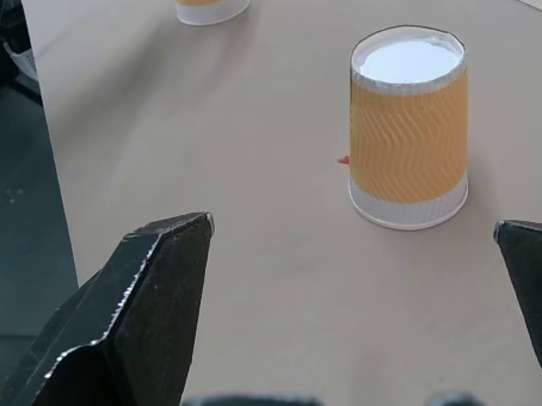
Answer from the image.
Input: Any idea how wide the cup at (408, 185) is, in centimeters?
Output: approximately 5 centimeters
